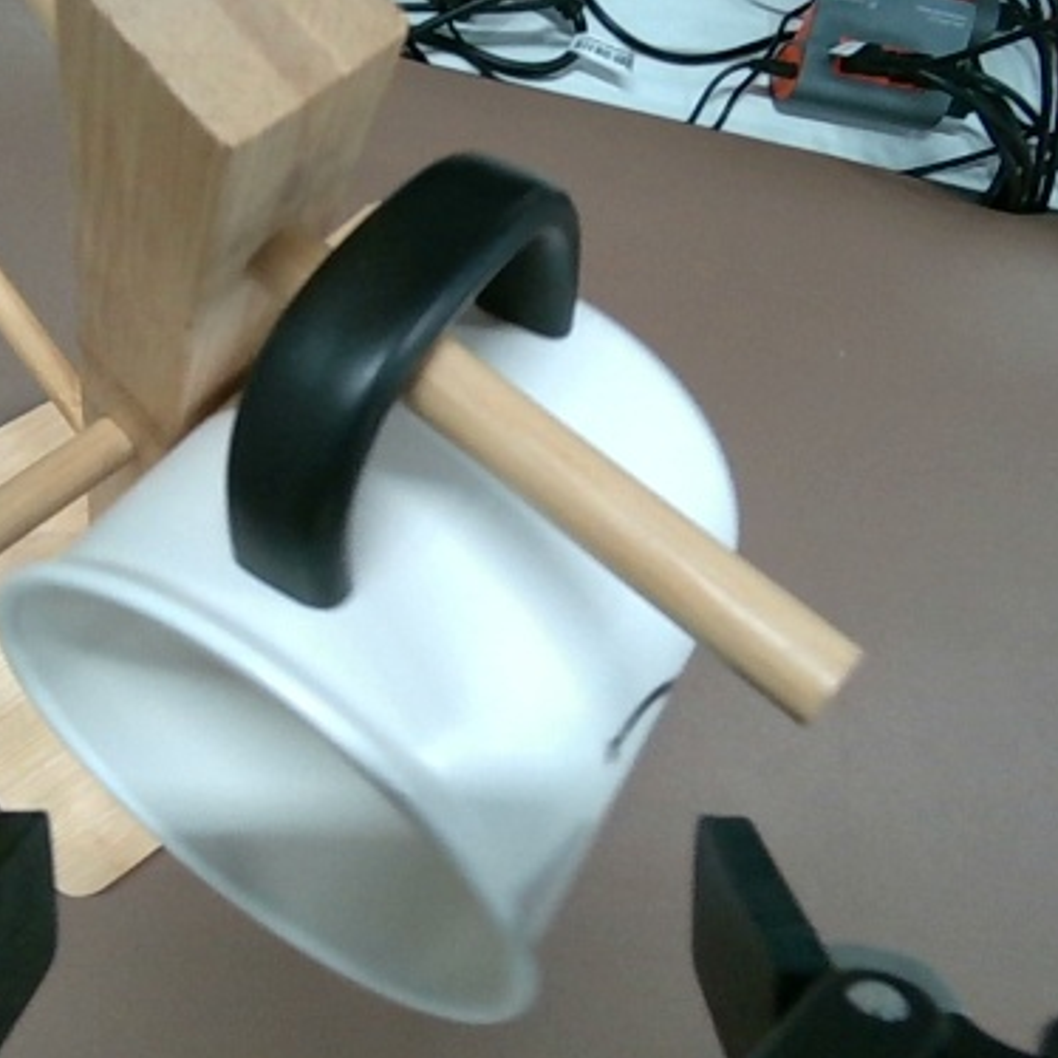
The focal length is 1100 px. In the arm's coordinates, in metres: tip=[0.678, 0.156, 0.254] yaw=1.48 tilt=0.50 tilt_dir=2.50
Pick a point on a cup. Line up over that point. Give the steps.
Cup: pixel (405, 705)
Going straight down, the gripper lands at: (320, 869)
Offset right in the image ≈ -0.002 m
Offset up in the image ≈ 0.022 m
Image right, in the arm's axes = (cos(yaw), sin(yaw)) = (cos(1.48), sin(1.48)) = (0.091, 0.996)
Image up, in the arm's axes = (-sin(yaw), cos(yaw)) = (-0.996, 0.091)
Move = offset right * image right + offset up * image up = -0.002 * (0.091, 0.996) + 0.022 * (-0.996, 0.091) = (-0.022, 0.000) m
New position = tip + move = (0.678, 0.156) + (-0.022, 0.000) = (0.656, 0.156) m
Distance to move = sqrt((-0.022)^2 + 0.000^2) = 0.022 m
Lined up already (within 0.02 m)? 0.022 >= 0.02, so no
